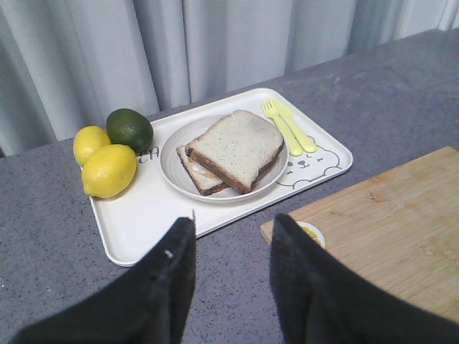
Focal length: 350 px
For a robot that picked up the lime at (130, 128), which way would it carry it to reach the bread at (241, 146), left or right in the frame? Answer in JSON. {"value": "right"}
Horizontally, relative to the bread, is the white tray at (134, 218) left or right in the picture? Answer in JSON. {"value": "left"}
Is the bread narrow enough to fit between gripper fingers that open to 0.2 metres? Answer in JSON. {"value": true}
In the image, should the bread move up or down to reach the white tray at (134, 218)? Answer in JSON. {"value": "down"}
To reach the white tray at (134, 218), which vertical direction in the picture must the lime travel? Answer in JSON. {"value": "down"}
